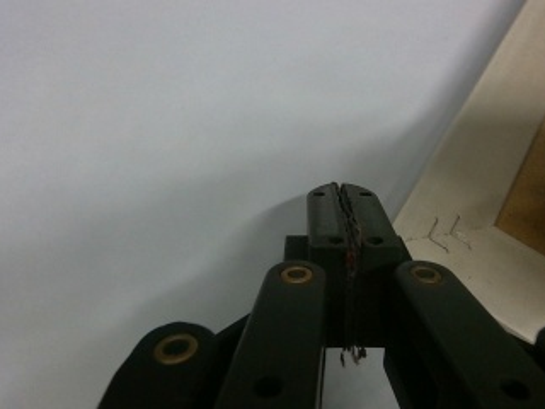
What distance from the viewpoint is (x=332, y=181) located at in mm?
120

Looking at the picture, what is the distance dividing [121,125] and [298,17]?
0.266 ft

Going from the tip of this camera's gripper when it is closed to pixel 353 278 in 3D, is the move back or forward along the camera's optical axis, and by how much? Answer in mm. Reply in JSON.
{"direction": "back", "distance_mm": 34}

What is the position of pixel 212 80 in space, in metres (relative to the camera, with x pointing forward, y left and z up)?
(0.137, 0.022, 0.045)

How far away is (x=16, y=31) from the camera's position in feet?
0.479

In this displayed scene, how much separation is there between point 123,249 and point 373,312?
7.4cm

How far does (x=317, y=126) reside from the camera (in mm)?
130

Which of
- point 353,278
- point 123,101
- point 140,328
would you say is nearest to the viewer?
point 353,278

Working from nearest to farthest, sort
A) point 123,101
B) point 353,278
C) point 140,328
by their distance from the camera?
1. point 353,278
2. point 140,328
3. point 123,101

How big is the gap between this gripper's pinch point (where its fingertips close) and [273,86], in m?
0.060

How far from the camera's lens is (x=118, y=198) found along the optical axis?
0.118m

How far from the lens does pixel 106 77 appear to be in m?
0.137

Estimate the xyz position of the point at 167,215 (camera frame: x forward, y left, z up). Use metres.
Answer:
(0.116, 0.032, -0.003)

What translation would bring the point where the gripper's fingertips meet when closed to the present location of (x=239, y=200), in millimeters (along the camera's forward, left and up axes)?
(5, 30, 9)

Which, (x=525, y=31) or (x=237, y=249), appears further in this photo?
(x=525, y=31)

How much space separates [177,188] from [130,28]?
7.3 cm

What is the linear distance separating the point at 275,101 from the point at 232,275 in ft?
0.210

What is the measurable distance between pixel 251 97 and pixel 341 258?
77mm

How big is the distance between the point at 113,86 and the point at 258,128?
0.054 m

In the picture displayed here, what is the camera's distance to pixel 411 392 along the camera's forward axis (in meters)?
0.066

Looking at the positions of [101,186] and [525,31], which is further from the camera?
[525,31]

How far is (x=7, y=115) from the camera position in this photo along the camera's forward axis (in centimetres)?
13.1

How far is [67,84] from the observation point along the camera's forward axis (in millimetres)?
136

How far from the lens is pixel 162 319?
4.08 inches

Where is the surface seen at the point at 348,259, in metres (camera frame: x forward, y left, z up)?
(0.079, -0.017, -0.012)

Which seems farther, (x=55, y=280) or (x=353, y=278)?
(x=55, y=280)

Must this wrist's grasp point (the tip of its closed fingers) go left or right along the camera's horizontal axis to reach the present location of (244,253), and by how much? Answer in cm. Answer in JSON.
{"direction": "left", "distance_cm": 2.8}
